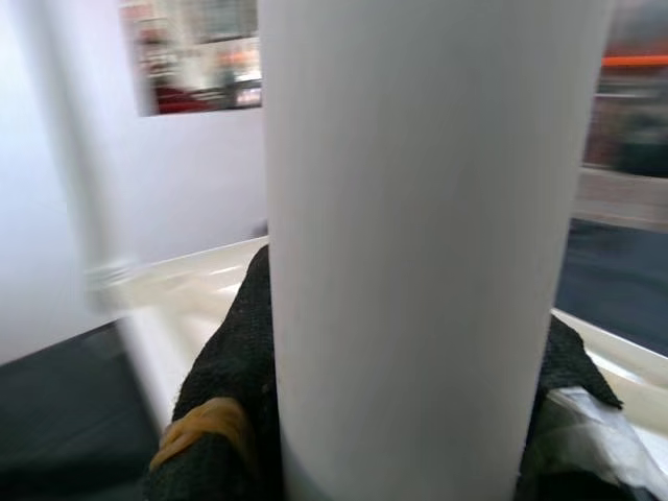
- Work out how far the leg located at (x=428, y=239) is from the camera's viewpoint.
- It's roughly 2.1 in from the lens.
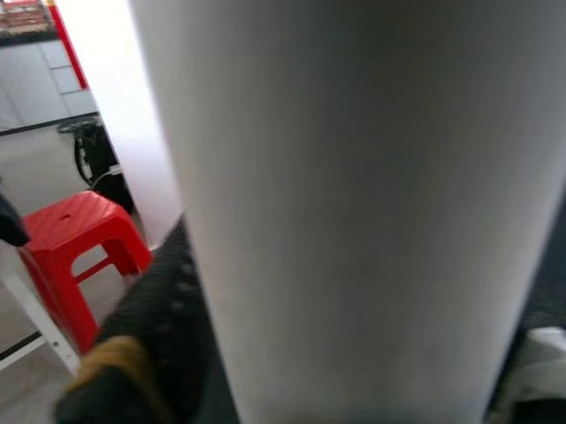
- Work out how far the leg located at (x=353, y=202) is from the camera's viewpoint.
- It's roughly 1.7 in from the lens.
